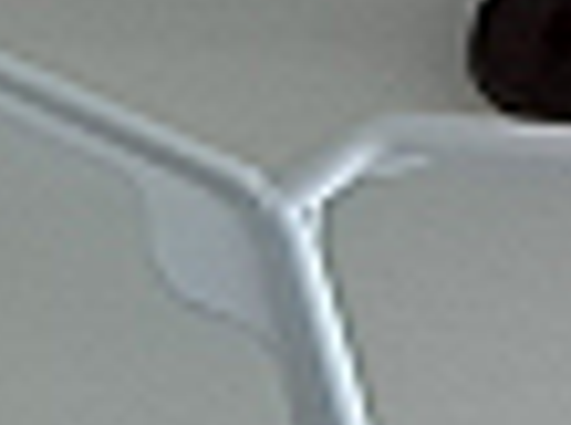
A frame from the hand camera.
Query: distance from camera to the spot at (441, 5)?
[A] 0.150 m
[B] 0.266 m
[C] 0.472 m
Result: B
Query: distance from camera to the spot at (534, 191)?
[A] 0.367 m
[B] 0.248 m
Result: B
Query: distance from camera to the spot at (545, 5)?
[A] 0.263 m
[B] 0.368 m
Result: A
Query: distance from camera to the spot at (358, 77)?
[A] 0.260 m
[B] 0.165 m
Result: A
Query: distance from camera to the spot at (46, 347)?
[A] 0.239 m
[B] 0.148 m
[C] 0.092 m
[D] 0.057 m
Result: A
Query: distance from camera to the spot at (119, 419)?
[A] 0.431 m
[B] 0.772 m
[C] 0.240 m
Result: C
